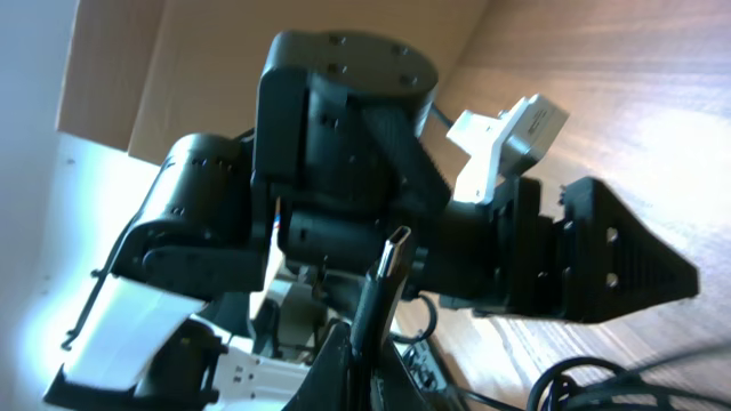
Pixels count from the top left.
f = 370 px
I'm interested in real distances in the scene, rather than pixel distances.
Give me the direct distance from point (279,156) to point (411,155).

5.5 centimeters

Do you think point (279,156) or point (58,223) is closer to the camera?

point (279,156)

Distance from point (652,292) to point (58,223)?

279.4 centimeters

